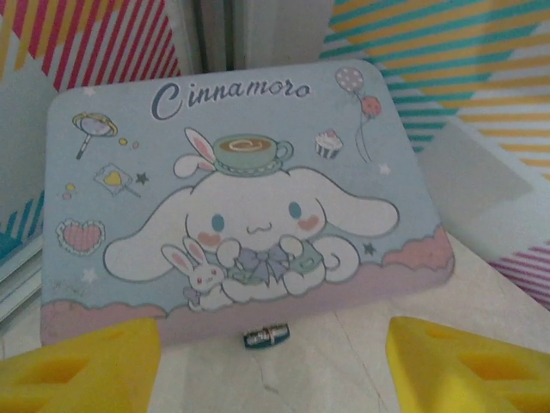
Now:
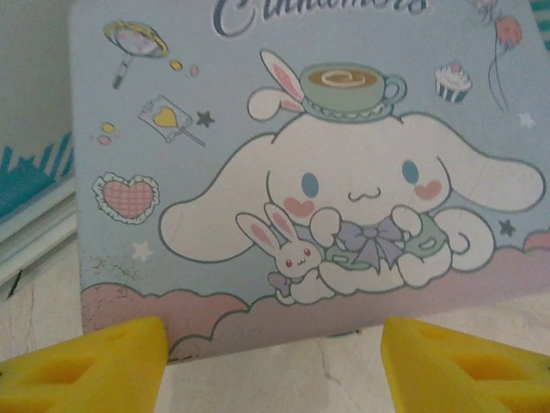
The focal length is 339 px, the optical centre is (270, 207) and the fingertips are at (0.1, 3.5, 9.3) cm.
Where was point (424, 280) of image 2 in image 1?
[303, 290]
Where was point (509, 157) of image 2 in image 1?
[371, 196]
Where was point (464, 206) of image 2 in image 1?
[336, 233]
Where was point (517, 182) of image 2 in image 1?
[377, 214]
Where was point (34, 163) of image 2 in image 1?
[2, 230]
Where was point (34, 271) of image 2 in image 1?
[5, 327]
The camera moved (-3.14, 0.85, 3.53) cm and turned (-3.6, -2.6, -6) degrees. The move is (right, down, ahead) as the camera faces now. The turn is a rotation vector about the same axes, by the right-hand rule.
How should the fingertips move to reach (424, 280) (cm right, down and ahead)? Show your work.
Same point in image 1: (303, 290)
Lens distortion: small
Without the rotation = (303, 290) rotated by (3.6, 2.6, 6) degrees = (310, 272)
Shift in x = 310 − 424 = -114 px
Pixels from centre = 310 − 270 = 40 px
Depth = (focal length × move right − pixels from centre × move ahead) / shift = (339 × (-3.14) − 40 × 3.53) / (-114) = (-1064.46 − 141.2) / (-114) = -1205.66 / (-114) = 10.6 cm
Right of the camera = (x − centre x) × depth / focal length = (424 − 270) × 10.6 / 339 = 4.8 cm
Down from the camera = (y − centre y) × depth / focal length = (280 − 207) × 10.6 / 339 = 2.3 cm
From the fingertips = (right, down, depth) − fingertips = (4.8, 2.3, 10.6) − (0.1, 3.5, 9.3) = (4.7, -1.2, 1.3) cm
Would the fingertips close on that exact spot? no
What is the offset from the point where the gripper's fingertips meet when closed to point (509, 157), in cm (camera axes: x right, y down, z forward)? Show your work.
Same point in image 1: (371, 196)
Lens distortion: small
Without the rotation = (371, 196) rotated by (3.6, 2.6, 6) degrees = (390, 186)
Shift in x = 390 − 509 = -119 px
Pixels from centre = 390 − 270 = 120 px
Depth = (focal length × move right − pixels from centre × move ahead) / shift = (339 × (-3.14) − 120 × 3.53) / (-119) = (-1064.46 − 423.6) / (-119) = -1488.06 / (-119) = 12.5 cm
Right of the camera ≈ 9.0 cm
Down from the camera ≈ -1.9 cm
From the fingertips = (right, down, depth) − fingertips = (9.0, -1.9, 12.5) − (0.1, 3.5, 9.3) = (8.9, -5.4, 3.2) cm
Would the fingertips close on that exact spot? no
